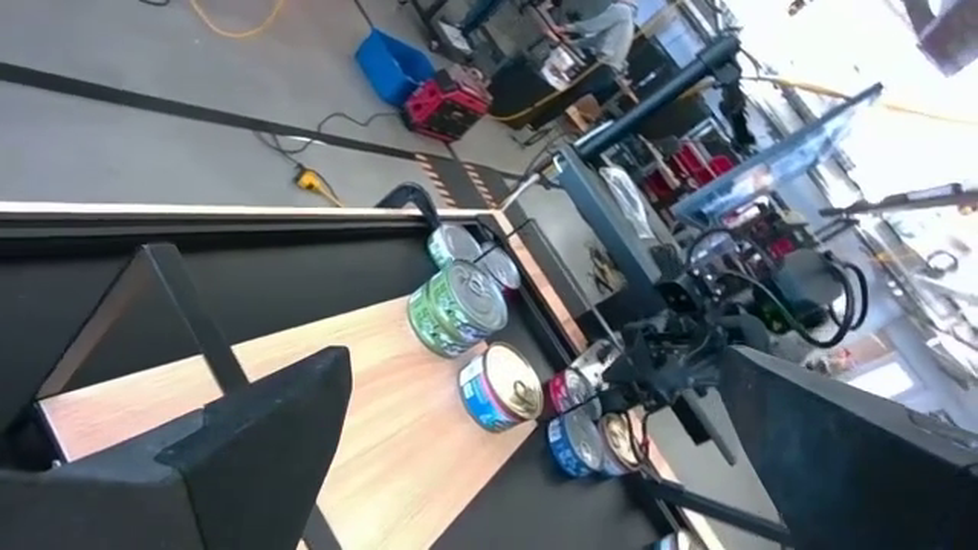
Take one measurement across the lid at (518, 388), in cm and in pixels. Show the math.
Real size ≈ 8.4 cm
Endpoints: (491, 346), (536, 416)
Size in the image = √((536 - 491)² + (416 - 346)²) = 83 px
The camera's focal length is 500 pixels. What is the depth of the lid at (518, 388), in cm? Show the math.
Distance = focal length · real size / size in the image = 500 · 8.4 / 83 = 50.6 cm
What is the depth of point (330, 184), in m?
2.14
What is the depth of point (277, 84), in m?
2.28
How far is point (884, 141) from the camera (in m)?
4.04
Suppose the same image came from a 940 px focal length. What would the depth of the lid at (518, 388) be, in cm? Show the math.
Distance = focal length · real size / size in the image = 940 · 8.4 / 83 = 95.1 cm
